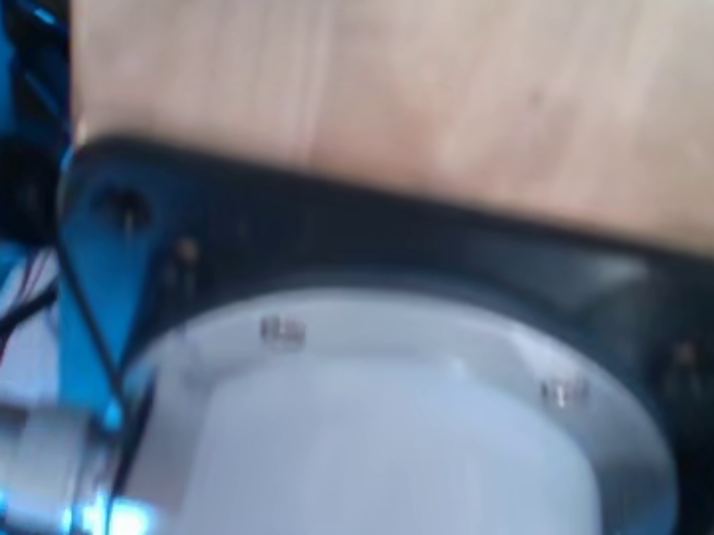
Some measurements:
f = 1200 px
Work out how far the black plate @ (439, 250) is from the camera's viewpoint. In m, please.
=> Estimated at 0.217 meters.
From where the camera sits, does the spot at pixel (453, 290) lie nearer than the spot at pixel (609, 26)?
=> No
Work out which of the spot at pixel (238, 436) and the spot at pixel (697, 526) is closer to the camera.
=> It looks like the spot at pixel (238, 436) is nearer.
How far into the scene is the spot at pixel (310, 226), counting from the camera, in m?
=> I'd estimate 0.217 meters.
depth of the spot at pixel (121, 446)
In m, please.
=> Maybe 0.226 meters.
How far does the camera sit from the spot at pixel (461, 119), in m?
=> It's roughly 0.205 meters from the lens.
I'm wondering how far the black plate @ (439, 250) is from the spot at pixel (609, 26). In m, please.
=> Straight line: 0.050 meters.
